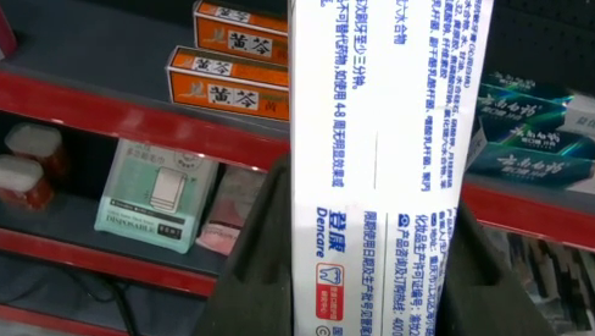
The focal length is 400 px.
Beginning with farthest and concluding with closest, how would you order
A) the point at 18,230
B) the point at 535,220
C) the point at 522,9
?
the point at 18,230, the point at 522,9, the point at 535,220

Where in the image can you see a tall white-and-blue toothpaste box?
[393, 82]

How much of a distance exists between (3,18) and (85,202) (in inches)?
17.93

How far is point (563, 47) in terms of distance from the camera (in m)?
0.591

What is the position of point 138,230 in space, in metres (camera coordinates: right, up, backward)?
(-0.295, -0.115, -0.745)

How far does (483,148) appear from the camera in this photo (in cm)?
38.4

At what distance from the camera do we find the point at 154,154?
75.2cm

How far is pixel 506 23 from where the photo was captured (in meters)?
0.591

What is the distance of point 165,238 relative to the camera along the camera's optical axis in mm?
743

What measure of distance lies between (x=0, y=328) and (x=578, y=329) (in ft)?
4.493

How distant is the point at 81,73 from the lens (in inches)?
16.53

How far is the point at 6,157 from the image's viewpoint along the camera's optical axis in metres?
0.749

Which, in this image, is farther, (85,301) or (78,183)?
(85,301)

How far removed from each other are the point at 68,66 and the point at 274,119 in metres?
0.219

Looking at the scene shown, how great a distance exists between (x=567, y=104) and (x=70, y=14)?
0.583 metres

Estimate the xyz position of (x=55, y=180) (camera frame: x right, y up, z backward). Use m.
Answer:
(-0.475, -0.025, -0.800)

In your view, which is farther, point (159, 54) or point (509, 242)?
point (509, 242)

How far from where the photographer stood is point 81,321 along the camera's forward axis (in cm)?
103.2
